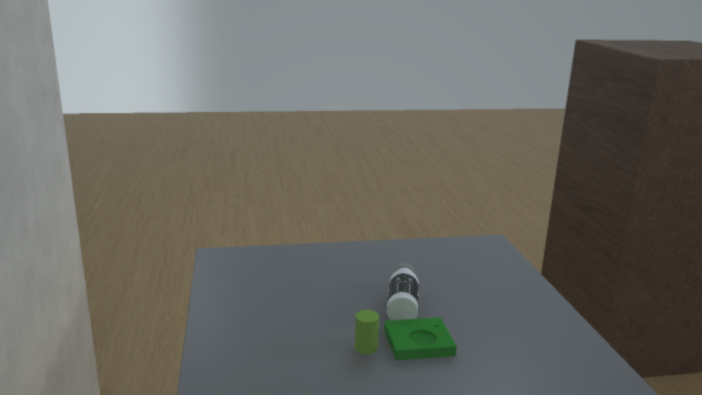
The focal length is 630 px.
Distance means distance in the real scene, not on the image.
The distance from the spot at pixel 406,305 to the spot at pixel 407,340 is 6.5 centimeters.
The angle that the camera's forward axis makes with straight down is 70°.
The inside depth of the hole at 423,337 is 0.5 centimeters.
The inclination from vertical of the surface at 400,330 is 90°.
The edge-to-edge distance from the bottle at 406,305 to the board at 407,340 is 0.5 centimeters.
